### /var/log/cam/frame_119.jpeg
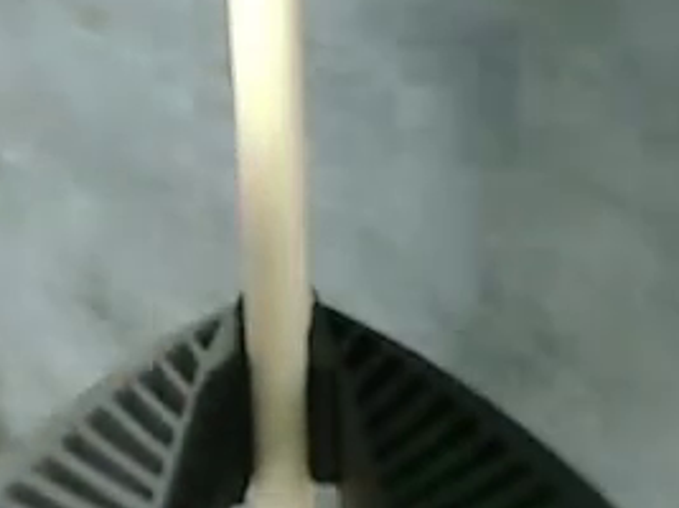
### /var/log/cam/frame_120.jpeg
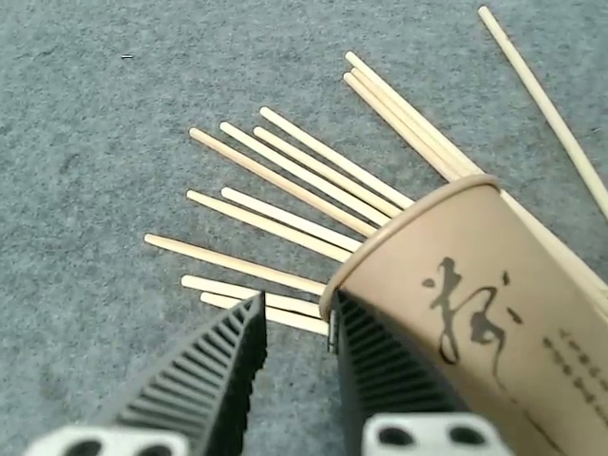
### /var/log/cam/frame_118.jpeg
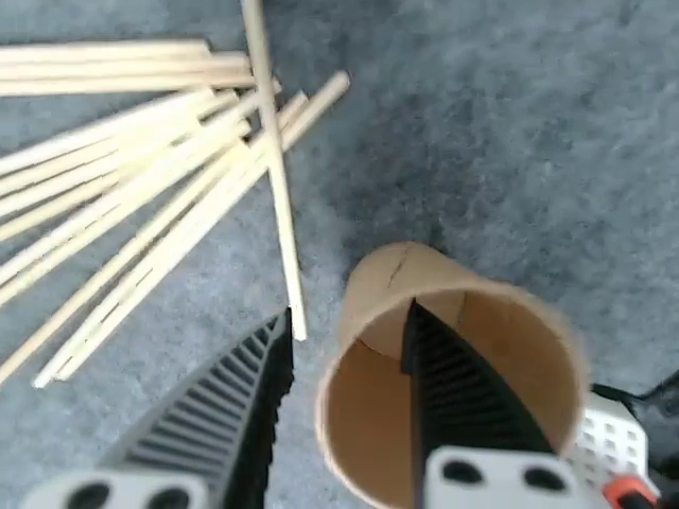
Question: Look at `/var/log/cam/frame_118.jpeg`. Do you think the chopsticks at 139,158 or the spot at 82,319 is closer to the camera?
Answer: The chopsticks at 139,158.

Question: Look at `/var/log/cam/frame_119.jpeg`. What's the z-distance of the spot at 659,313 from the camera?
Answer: 0.19 metres.

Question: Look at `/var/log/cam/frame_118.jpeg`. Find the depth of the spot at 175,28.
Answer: 0.18 metres.

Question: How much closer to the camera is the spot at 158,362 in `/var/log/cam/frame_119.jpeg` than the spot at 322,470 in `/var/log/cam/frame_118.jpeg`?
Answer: 0.13 metres.

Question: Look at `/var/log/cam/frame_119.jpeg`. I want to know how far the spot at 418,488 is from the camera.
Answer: 0.10 metres.

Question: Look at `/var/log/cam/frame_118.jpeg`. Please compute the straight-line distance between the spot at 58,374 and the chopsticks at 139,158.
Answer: 0.12 metres.

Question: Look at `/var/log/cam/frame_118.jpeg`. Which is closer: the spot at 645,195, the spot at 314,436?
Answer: The spot at 645,195.

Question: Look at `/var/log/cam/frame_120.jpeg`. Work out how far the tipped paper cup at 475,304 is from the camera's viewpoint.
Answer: 0.11 metres.

